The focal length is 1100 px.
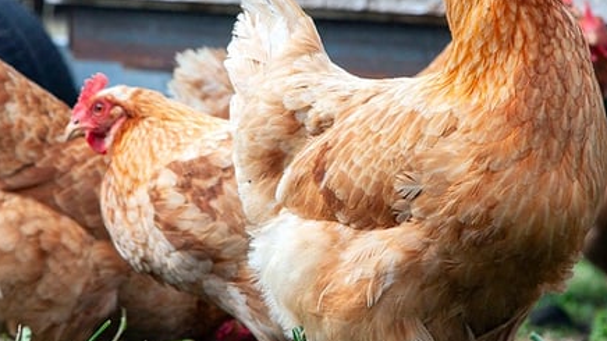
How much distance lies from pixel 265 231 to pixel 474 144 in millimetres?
768

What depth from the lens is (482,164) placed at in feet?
8.55

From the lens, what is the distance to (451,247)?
2.66 metres

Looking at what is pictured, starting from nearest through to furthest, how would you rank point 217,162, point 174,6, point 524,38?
point 524,38 → point 217,162 → point 174,6

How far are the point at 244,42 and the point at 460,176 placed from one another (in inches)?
47.3

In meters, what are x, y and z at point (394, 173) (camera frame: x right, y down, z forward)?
(0.22, 0.01, 2.73)

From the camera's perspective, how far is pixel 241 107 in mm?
3336

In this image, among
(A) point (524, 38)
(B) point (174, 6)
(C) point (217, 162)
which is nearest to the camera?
(A) point (524, 38)

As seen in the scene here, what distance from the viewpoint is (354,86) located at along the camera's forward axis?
316 centimetres

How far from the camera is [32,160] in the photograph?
4.03 meters

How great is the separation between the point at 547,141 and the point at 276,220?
84 cm

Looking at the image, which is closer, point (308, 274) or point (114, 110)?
point (308, 274)

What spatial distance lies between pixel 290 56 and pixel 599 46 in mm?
1517

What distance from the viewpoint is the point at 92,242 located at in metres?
4.00

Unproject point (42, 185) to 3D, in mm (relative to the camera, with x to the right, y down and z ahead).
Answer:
(-963, 57, 4037)

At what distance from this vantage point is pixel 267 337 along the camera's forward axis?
340cm

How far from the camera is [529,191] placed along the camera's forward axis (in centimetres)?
258

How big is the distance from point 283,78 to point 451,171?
30.9 inches

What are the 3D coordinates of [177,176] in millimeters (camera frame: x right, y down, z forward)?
(-413, 18, 3601)

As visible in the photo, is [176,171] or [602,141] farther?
[176,171]

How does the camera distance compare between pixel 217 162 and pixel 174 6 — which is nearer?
pixel 217 162

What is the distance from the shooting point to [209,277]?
140 inches

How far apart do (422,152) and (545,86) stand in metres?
0.33
